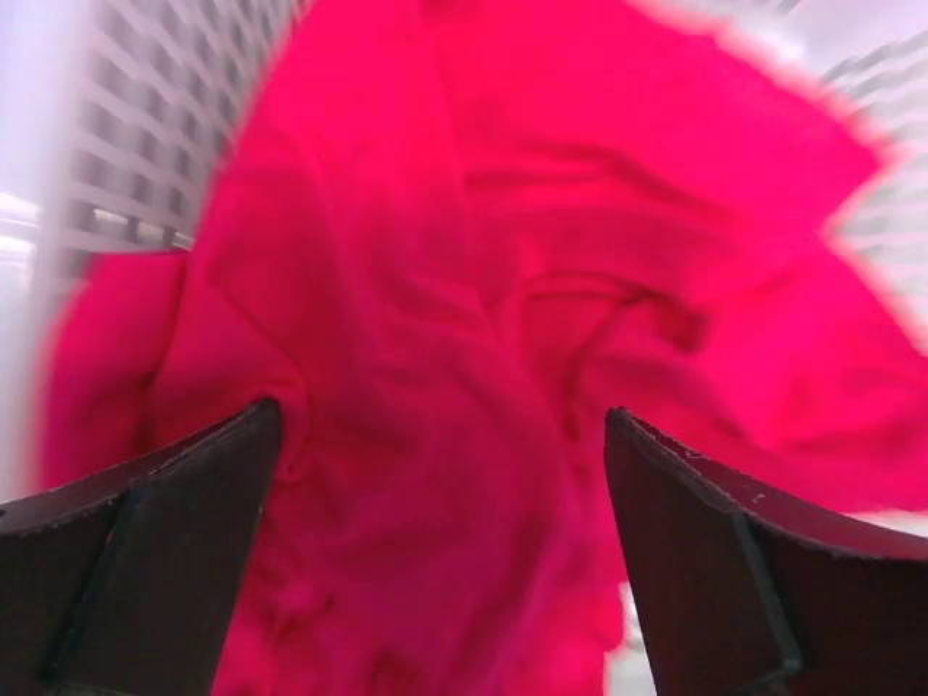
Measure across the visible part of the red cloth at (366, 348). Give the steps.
Real span ≈ 22.4 cm
Endpoints: (55, 348), (912, 348)
Span in the image = 912 − 55 = 857 px
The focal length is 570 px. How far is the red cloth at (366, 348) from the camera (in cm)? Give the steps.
Depth = focal length × real span ÷ span in the image = 570 × 22.4 ÷ 857 = 14.9 cm
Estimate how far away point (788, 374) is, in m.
0.160
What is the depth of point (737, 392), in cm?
15.5
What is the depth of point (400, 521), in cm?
15.6
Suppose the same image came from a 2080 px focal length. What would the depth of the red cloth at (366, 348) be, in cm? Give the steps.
Depth = focal length × real span ÷ span in the image = 2080 × 22.4 ÷ 857 = 54.4 cm
